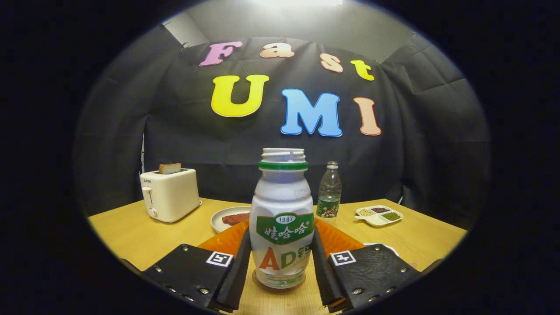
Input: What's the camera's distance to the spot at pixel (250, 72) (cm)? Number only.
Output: 65.1
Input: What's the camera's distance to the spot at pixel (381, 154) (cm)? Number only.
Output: 74.4
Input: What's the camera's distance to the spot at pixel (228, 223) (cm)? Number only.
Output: 31.8
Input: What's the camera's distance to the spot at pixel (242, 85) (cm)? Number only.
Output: 64.7
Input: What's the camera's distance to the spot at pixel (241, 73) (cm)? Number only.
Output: 64.4
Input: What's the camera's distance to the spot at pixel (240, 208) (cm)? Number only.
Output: 41.2
